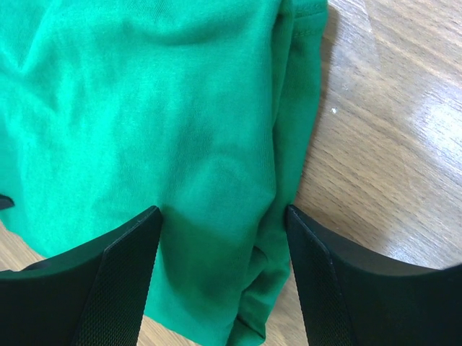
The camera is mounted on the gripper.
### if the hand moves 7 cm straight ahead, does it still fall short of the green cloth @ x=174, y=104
No.

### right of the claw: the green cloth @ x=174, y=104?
No.

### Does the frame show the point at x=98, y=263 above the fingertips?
No.

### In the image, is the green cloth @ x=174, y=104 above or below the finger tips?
Above.

